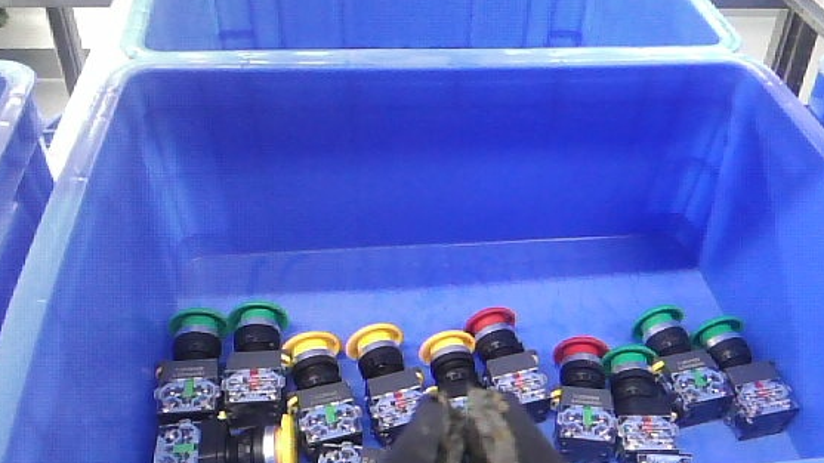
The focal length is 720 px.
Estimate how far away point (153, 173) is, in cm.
47.1
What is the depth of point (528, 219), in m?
0.576
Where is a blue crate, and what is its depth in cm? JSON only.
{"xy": [543, 3], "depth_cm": 79.1}
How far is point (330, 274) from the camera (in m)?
0.549
